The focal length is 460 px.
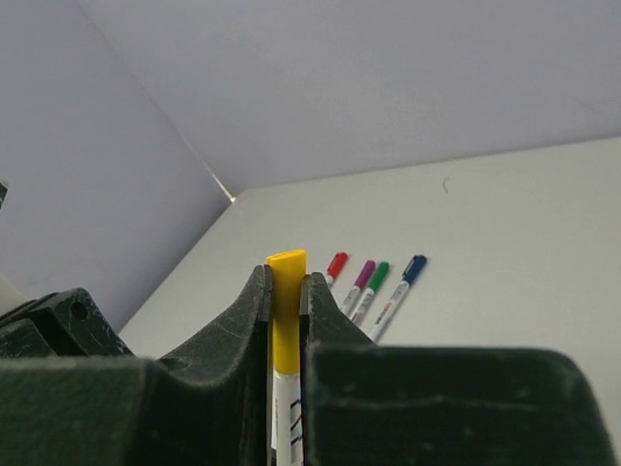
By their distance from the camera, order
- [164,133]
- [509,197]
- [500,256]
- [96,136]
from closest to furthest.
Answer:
[500,256]
[509,197]
[96,136]
[164,133]

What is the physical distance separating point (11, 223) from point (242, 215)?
379 millimetres

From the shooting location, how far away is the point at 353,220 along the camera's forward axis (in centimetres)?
67.2

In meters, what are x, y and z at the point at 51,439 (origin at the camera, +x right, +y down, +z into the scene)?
(-0.017, 0.014, 0.031)

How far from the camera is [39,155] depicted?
0.749 metres

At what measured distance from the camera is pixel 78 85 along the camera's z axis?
2.613 feet

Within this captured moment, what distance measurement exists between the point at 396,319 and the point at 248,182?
555mm

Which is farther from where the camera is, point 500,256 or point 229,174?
point 229,174

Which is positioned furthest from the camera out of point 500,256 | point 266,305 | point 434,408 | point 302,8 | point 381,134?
point 381,134

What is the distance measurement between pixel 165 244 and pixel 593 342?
2.491 feet

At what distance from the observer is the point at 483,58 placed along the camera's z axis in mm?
535

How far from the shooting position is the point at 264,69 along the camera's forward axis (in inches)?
27.97

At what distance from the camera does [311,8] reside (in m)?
0.597

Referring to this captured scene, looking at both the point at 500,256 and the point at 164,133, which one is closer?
the point at 500,256

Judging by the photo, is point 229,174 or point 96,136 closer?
point 96,136

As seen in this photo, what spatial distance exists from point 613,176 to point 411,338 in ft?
0.899

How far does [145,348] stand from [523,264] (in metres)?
0.541

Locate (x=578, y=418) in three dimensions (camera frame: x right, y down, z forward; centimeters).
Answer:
(1.9, 1.3, 3.3)

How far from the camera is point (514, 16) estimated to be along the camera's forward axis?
48.6 cm

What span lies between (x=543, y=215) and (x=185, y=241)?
2.253ft

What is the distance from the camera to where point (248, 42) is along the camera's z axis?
68.7cm

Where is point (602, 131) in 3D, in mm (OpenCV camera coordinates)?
(342, -119, 528)

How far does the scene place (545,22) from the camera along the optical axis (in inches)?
18.72
